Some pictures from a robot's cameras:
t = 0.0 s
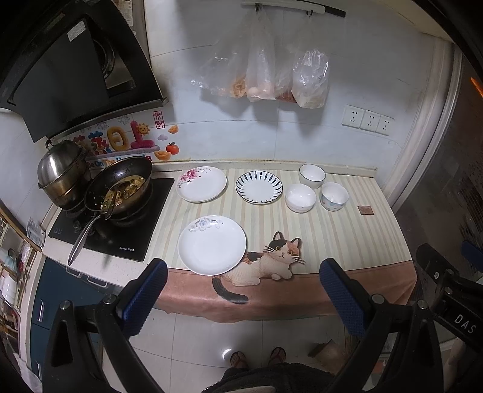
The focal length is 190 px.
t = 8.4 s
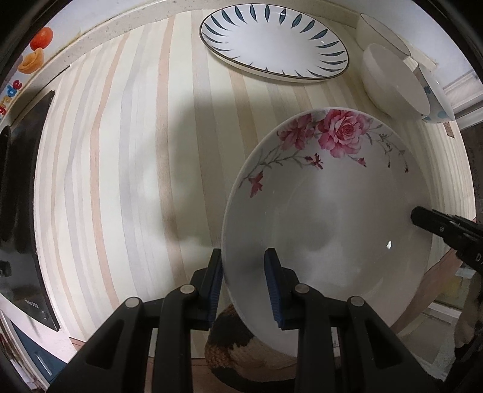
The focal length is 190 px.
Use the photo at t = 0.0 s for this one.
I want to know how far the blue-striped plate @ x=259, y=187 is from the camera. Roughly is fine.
The blue-striped plate @ x=259, y=187 has a depth from the camera of 75 centimeters.
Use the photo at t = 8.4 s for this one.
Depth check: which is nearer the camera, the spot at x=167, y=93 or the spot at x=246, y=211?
The spot at x=167, y=93 and the spot at x=246, y=211 differ in depth, and the closer of them is the spot at x=246, y=211.
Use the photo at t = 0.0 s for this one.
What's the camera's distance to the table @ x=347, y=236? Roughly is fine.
From where the picture was taken, the table @ x=347, y=236 is about 59 centimeters away.
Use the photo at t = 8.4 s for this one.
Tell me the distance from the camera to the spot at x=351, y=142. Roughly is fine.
The photo places the spot at x=351, y=142 at a depth of 14 centimeters.
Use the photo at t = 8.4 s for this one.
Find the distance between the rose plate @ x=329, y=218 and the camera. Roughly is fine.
The distance from the camera to the rose plate @ x=329, y=218 is 15 centimeters.
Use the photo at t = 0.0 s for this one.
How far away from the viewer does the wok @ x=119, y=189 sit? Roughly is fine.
The wok @ x=119, y=189 is at a depth of 65 centimeters.
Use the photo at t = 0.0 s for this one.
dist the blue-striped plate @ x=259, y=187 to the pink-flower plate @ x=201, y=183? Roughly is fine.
The estimated distance from the pink-flower plate @ x=201, y=183 to the blue-striped plate @ x=259, y=187 is 24 centimeters.
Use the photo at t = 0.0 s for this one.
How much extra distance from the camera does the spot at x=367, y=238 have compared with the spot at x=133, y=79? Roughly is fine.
The additional distance from the camera to the spot at x=367, y=238, beyond the spot at x=133, y=79, is 15 centimeters.
